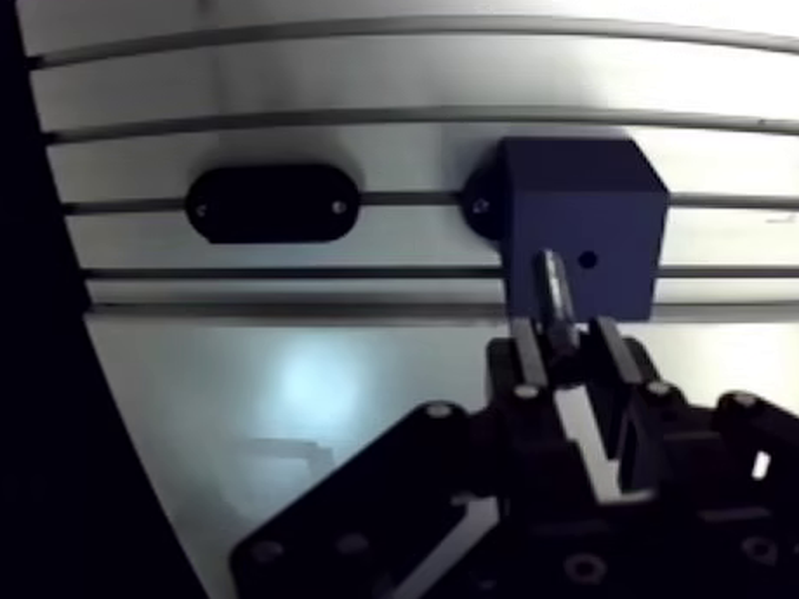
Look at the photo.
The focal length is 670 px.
gripper opening for the black oval holder seen at [280, 204]: 4.3 centimeters
shallower of the dark block and the black oval holder seen at [280, 204]: the dark block
